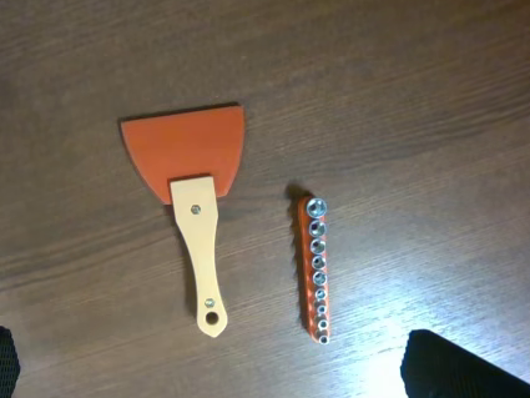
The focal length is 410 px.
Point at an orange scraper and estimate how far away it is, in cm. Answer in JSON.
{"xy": [182, 145], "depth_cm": 32.4}
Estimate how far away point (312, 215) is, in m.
0.319
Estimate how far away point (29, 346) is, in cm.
34.0
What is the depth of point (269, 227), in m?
0.338
